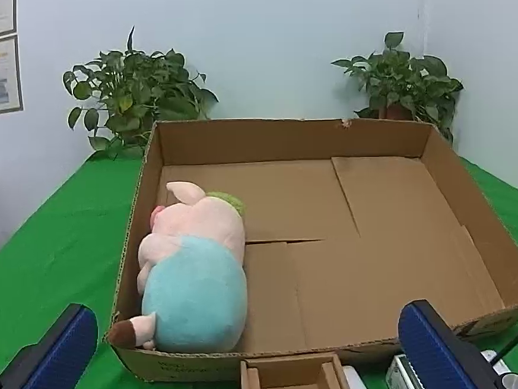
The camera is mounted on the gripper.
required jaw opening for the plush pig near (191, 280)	10.4 cm
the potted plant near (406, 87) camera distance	109.3 cm
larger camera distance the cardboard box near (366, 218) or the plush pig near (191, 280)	the cardboard box
